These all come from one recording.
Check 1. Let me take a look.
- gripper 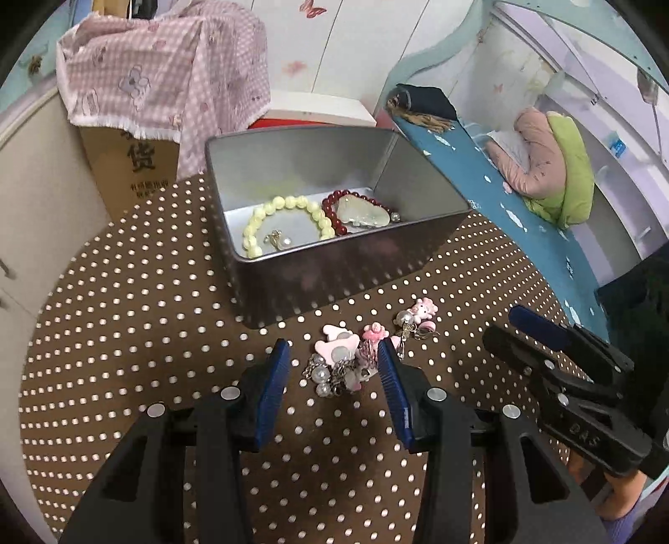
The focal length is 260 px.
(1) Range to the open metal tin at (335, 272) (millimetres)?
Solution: 127 millimeters
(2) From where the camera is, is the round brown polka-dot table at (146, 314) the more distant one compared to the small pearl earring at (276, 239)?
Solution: No
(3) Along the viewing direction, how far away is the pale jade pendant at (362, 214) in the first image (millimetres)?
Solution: 202 millimeters
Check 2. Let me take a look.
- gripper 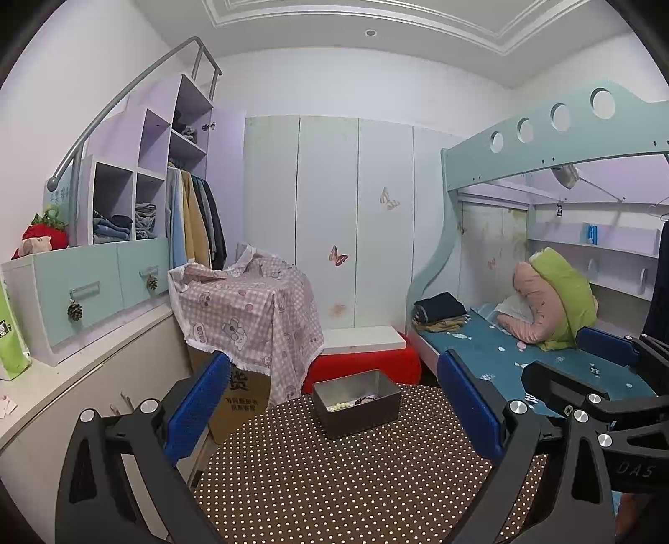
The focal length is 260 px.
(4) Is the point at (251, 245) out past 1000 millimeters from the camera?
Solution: Yes
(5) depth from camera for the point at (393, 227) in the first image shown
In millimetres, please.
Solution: 114 millimeters
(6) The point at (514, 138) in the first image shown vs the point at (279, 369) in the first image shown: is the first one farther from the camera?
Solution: Yes
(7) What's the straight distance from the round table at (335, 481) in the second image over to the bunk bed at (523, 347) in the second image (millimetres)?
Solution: 1433 millimeters
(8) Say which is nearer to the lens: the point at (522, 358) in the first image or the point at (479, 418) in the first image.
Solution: The point at (479, 418) in the first image
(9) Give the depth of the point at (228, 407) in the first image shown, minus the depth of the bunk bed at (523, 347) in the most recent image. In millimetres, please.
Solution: -1131 millimeters
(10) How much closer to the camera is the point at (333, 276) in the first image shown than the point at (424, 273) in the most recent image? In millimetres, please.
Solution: 1632 millimeters
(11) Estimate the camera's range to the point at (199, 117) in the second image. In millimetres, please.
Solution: 1337 millimeters
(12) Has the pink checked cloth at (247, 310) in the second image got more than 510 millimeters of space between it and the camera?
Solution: Yes
